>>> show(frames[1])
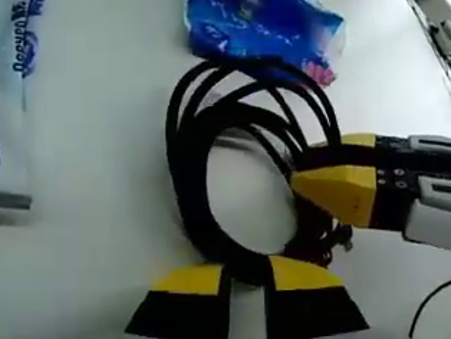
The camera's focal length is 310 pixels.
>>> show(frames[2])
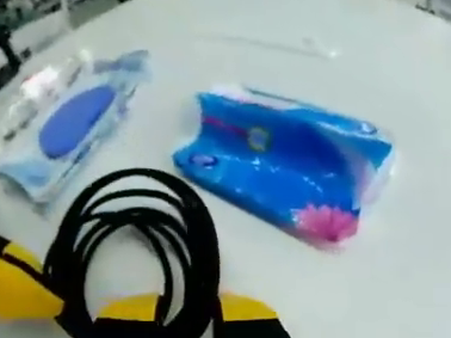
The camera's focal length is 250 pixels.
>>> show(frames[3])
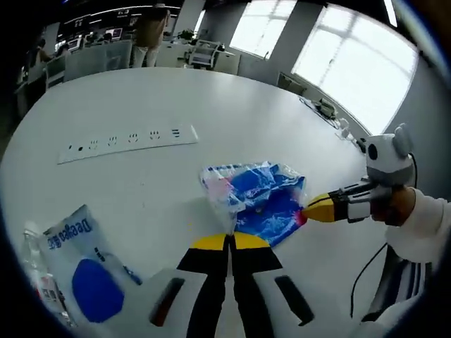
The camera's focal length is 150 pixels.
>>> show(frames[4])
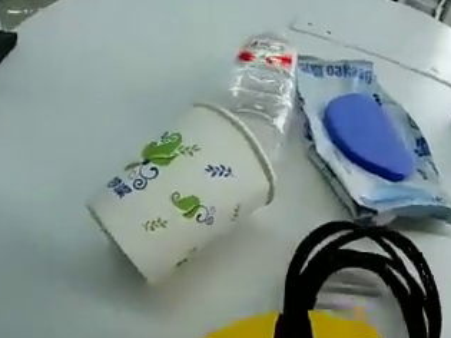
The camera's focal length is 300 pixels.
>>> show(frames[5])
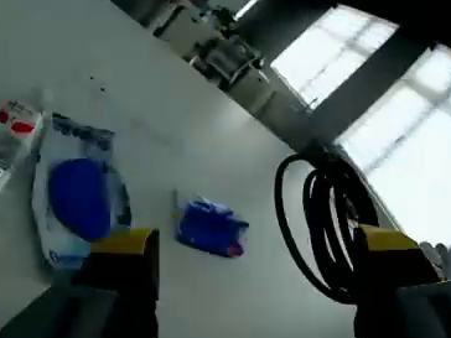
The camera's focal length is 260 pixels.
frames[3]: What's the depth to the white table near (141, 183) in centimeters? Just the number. 17.6
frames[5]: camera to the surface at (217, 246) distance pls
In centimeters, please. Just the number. 40.0
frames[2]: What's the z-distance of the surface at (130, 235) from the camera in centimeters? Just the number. 14.9
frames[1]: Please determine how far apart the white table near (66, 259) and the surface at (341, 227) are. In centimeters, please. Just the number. 15.0
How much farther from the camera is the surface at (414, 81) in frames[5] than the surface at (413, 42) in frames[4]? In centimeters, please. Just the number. 173.2
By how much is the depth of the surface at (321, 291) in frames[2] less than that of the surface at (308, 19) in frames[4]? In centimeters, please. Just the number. 33.8
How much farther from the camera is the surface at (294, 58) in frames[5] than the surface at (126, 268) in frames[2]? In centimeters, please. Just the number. 376.0
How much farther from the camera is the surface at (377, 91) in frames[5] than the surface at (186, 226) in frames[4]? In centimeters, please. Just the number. 240.2
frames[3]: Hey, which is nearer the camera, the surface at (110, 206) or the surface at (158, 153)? surface at (110, 206)
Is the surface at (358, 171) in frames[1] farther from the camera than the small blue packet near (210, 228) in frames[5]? No
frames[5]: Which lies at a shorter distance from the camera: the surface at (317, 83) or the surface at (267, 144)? surface at (267, 144)
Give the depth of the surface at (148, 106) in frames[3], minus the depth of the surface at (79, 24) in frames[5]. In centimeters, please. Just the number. -19.8
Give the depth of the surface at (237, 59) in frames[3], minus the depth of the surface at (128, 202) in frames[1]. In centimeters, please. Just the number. 242.4
